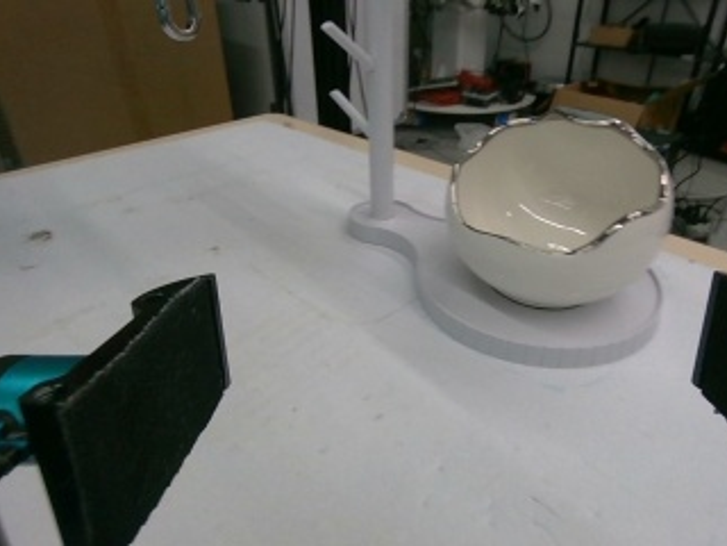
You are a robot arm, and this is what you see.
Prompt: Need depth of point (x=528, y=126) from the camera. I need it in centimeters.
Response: 32.6 cm

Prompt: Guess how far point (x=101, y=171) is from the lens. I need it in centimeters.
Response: 57.1 cm

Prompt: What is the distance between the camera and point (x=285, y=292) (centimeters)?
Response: 35.8 cm

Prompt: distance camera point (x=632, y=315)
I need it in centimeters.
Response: 29.5 cm

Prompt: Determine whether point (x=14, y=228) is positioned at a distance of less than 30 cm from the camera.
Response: no

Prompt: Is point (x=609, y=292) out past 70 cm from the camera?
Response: no

